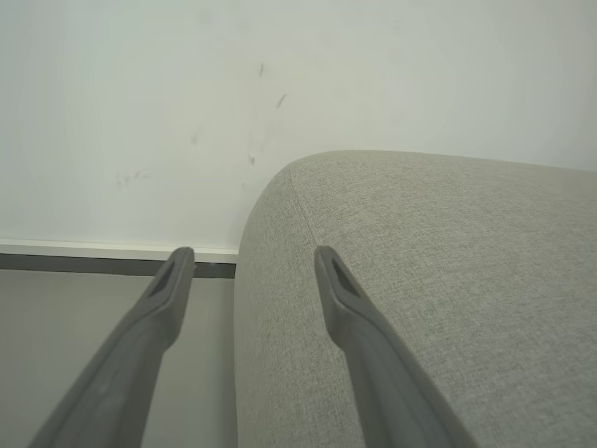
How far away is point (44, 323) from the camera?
40.3 cm

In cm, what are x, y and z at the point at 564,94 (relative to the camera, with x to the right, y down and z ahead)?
(38.9, -19.0, 48.5)

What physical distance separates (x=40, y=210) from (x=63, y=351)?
0.22 m

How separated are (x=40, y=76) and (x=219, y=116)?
22.4 centimetres

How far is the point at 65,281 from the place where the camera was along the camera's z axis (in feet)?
1.54

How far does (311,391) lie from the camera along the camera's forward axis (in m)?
0.13

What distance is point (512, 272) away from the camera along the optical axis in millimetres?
157

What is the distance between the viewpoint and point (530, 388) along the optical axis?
0.357 ft

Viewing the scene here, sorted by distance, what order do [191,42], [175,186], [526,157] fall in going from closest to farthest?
[191,42], [175,186], [526,157]

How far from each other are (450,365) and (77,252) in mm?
550

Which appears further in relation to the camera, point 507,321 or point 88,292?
point 88,292

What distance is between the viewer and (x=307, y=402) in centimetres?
12.9

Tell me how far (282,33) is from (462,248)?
0.34m

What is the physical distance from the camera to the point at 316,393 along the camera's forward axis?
0.13 meters

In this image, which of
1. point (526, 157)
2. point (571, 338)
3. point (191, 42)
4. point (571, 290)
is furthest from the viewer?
point (526, 157)

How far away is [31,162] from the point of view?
1.292ft

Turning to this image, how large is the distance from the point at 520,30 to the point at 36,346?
78.0 cm

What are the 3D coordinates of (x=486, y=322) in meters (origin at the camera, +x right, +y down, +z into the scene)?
(0.078, 0.041, 0.132)

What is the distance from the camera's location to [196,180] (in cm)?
45.6

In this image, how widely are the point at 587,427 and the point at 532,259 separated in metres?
0.09

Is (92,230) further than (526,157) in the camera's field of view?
No

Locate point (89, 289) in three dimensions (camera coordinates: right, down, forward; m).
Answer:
(-0.351, 0.108, 0.473)

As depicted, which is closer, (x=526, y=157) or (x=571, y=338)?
(x=571, y=338)
